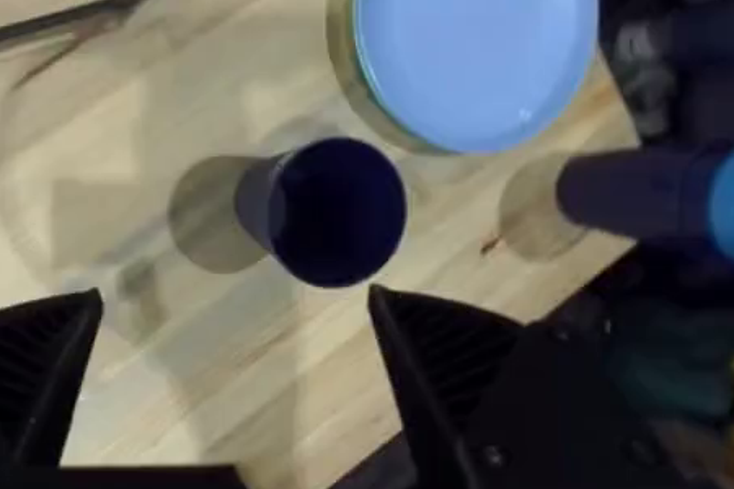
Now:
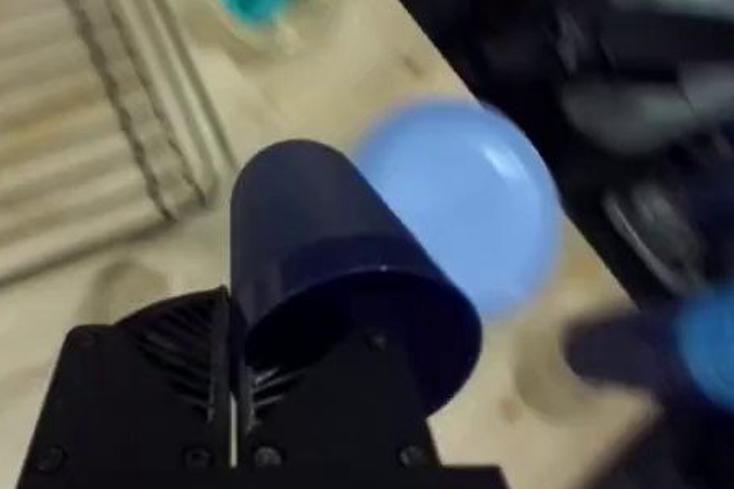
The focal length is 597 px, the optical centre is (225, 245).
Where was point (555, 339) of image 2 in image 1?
[549, 174]
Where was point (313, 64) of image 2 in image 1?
out of view
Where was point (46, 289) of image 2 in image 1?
out of view
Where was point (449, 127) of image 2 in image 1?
out of view
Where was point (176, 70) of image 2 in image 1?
out of view
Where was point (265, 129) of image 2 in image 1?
out of view
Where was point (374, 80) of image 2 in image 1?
out of view
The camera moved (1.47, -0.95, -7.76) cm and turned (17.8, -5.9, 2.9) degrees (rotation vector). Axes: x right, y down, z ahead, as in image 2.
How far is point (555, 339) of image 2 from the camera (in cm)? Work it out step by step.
Match in image 1: (549, 174)
Lens distortion: small
With the camera's turn undone = (549, 174) rotated by (-17.8, 5.9, -2.9) degrees = (637, 343)
Parallax in x = 637 - 555 = 82 px
Pixels from centre = 637 - 225 = 412 px
Depth = (focal length * move right - pixels from centre * move ahead) / parallax = (597 * 1.47 - 412 * (-7.76)) / 82 = (877.59 - (-3197.12)) / 82 = 4074.71 / 82 = 49.7 cm
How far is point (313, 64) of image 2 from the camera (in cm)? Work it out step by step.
Match in image 1: out of view, so can't triangulate
Estimated depth ~ 50.4 cm
